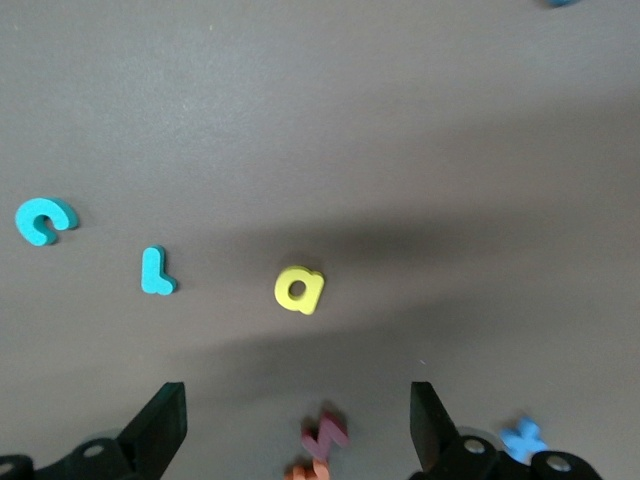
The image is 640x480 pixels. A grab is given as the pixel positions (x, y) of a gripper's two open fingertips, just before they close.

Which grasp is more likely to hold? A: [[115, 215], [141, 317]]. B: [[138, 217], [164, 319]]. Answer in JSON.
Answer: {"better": "B", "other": "slips"}

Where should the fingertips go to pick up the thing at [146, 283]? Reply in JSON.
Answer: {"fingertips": [[123, 280], [188, 260]]}

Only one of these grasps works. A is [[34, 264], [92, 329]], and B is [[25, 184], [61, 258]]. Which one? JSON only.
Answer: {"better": "B", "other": "misses"}

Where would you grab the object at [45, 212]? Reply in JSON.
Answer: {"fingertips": [[32, 178], [63, 262]]}

